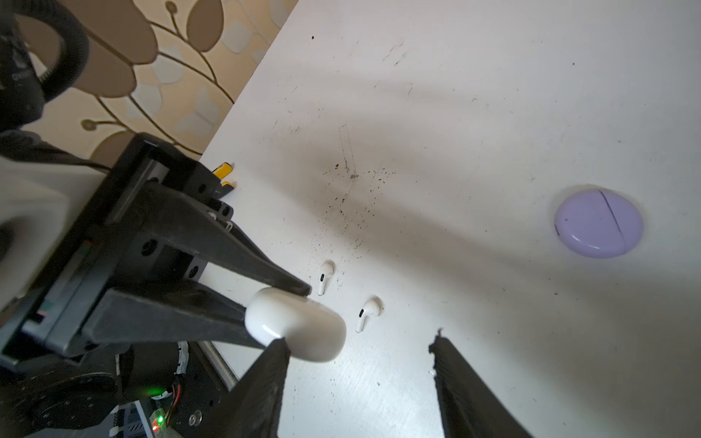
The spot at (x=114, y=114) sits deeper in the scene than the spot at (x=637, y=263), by 9 inches.
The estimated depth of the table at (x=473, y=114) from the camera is 11 inches.
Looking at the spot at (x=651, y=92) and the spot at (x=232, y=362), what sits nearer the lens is the spot at (x=651, y=92).
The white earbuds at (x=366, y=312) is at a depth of 10 inches.
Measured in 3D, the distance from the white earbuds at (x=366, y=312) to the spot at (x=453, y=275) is 4 inches.
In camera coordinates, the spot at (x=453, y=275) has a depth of 9 inches.
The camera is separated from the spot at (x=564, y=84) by 10 inches.
